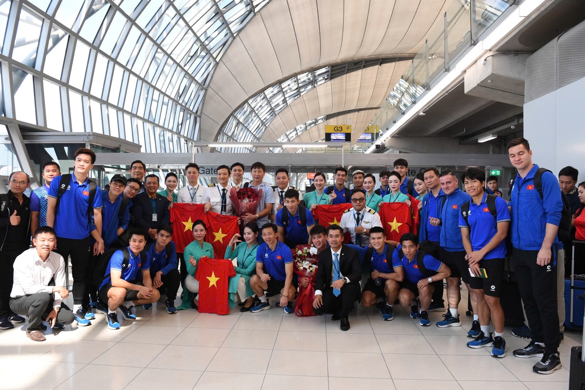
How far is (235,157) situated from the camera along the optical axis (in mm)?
14180

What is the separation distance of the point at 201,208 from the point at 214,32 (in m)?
17.5

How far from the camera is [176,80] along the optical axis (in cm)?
2092

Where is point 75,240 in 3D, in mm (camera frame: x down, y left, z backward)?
(608, 2877, -4922)

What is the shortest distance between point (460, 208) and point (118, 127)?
15.1 m

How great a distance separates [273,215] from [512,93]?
6760 millimetres

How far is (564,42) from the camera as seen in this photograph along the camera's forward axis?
20.5 feet

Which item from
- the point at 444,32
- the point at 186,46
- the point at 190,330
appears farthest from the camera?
the point at 186,46

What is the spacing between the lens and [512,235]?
4043 mm

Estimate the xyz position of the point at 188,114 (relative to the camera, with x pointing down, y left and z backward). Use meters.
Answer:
(-5.26, 6.78, -24.14)

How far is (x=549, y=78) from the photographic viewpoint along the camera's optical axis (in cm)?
663

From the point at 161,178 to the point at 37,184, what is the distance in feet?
16.0

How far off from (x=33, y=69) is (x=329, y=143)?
9.05 m

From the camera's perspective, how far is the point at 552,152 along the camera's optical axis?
21.2 feet

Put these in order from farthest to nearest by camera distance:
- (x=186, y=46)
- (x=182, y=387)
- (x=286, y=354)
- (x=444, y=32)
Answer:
(x=186, y=46) → (x=444, y=32) → (x=286, y=354) → (x=182, y=387)

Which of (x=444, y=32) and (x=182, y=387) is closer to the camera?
(x=182, y=387)

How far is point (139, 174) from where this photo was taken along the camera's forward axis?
604cm

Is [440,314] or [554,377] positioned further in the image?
[440,314]

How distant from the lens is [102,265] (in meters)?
5.20

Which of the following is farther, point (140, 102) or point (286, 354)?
point (140, 102)

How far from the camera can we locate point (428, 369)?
12.2 ft

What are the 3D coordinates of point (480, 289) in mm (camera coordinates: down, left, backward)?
(1102, -2177, -4312)

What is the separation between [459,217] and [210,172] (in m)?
11.4
